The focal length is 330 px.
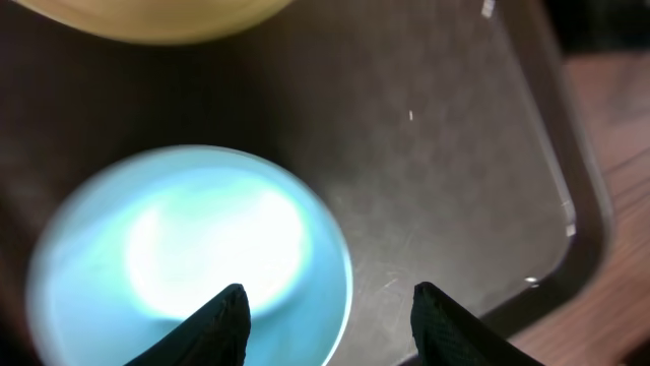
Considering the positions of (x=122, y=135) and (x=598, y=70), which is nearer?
(x=122, y=135)

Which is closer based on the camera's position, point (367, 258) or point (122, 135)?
point (122, 135)

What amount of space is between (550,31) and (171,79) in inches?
7.96

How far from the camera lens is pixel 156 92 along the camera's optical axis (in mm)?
156

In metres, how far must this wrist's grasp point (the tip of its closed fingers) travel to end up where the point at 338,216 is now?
0.084

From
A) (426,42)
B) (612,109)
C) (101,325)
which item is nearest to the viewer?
(101,325)

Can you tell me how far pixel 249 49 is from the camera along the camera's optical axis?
6.30 inches

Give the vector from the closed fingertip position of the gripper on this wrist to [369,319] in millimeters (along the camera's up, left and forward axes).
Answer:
(-43, -25, 93)

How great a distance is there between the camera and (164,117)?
15.8cm

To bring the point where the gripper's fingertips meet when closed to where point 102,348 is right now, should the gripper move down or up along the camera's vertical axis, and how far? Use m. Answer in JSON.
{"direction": "down", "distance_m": 0.035}

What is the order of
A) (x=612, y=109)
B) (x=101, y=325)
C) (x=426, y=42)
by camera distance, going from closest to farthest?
(x=101, y=325)
(x=426, y=42)
(x=612, y=109)

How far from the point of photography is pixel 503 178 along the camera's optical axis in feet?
0.620

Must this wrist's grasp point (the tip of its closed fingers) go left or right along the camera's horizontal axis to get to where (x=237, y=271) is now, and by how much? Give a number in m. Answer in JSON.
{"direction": "left", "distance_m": 0.046}

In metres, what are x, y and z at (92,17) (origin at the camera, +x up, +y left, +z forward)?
(0.070, 0.099, 0.138)

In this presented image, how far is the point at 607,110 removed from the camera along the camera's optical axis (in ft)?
0.647

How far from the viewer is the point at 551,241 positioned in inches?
7.85

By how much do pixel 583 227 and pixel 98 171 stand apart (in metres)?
0.272

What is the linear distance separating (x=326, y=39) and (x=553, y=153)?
0.146 meters

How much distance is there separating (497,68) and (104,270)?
0.725 ft

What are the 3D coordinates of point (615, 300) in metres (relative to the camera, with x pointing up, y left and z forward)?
(-0.076, -0.190, 0.215)

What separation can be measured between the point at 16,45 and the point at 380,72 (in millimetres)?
168

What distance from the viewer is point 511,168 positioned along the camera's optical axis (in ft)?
0.620

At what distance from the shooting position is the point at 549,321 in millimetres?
210

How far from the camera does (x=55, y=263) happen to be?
0.125 meters

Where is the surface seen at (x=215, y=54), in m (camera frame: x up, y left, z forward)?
(0.063, 0.054, 0.158)

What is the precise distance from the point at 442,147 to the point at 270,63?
10.1 cm
